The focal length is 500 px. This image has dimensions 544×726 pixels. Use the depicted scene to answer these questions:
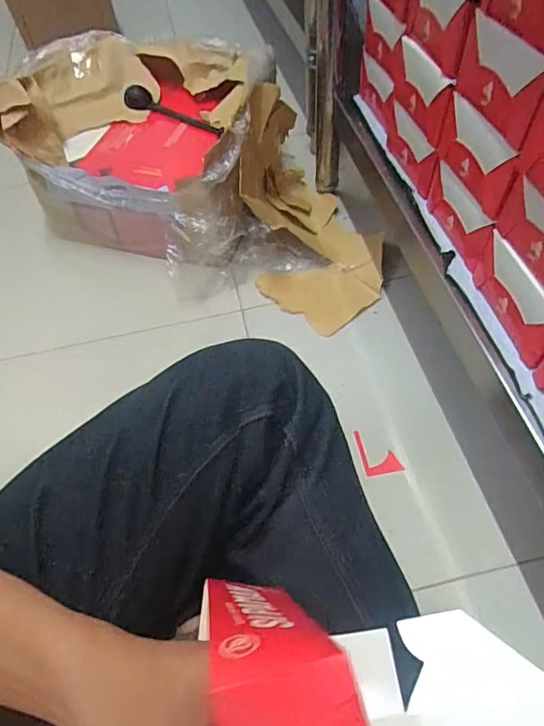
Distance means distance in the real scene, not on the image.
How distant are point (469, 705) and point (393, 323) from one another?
0.43m

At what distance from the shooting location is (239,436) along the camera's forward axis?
0.41 meters

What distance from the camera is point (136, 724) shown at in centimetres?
21.3

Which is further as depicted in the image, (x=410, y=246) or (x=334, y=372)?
(x=410, y=246)

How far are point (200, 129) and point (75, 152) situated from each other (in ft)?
0.64

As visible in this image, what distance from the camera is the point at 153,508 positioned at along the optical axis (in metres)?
0.41

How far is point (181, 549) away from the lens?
0.40 m

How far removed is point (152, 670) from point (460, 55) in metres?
0.49

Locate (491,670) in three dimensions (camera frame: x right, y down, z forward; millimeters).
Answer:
(155, 217, 351)

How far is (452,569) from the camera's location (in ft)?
1.63

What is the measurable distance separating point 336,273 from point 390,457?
0.926 ft

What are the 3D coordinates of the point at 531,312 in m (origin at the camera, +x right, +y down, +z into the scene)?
(0.205, -0.040, 0.393)

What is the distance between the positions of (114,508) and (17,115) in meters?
0.57

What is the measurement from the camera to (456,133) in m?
0.45

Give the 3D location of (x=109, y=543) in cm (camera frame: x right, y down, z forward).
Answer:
(-13.3, 14.7, 40.6)

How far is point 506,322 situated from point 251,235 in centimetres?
38.6

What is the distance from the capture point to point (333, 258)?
28.42 inches

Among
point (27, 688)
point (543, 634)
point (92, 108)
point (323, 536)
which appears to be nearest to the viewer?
point (27, 688)

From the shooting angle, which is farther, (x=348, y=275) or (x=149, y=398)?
(x=348, y=275)

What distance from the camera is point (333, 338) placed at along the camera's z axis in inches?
25.99

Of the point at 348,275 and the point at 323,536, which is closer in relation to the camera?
the point at 323,536

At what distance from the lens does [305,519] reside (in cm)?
40.5

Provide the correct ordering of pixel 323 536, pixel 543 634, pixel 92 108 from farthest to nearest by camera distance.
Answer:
pixel 92 108 > pixel 543 634 > pixel 323 536
